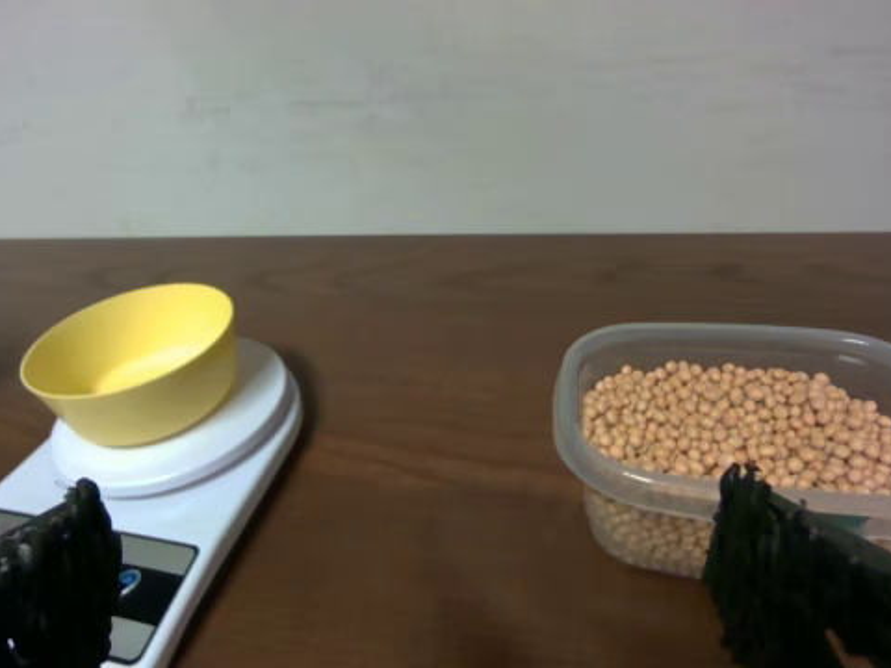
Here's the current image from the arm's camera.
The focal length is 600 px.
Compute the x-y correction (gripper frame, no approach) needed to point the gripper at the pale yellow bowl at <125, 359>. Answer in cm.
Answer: Left by 17.8 centimetres and down by 10.4 centimetres.
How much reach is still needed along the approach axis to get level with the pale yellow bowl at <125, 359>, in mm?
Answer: 267 millimetres.
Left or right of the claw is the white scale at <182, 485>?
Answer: Left.
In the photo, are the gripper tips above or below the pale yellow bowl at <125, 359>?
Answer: Below.
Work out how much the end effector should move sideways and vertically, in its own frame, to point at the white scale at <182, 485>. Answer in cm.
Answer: Left by 11.4 centimetres and down by 12.8 centimetres.
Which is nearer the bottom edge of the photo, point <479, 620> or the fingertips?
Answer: Point <479, 620>.
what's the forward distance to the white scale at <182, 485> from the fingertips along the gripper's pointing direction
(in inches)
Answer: 6.9 inches.
